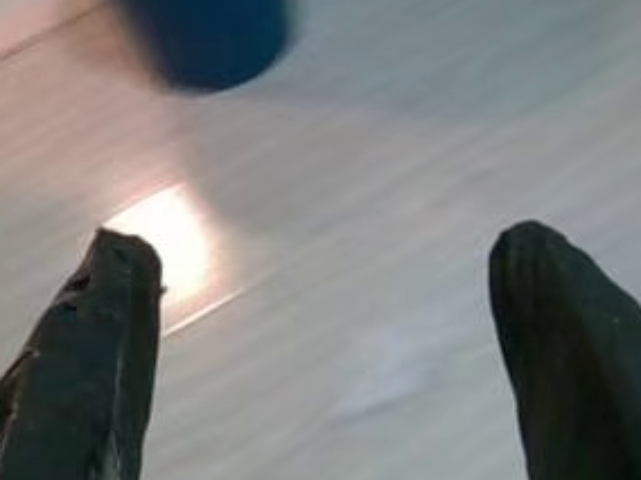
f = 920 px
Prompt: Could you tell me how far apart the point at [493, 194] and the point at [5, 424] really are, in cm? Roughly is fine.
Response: Roughly 96 centimetres.

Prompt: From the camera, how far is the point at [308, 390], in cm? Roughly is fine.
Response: It's 93 centimetres away.

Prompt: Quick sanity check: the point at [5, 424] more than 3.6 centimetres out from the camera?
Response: yes

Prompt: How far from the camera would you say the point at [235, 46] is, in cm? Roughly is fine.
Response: Close to 112 centimetres.

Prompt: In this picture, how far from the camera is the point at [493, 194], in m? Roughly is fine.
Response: That's 1.01 metres.

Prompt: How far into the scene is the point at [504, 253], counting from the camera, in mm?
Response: Depth: 107 millimetres.

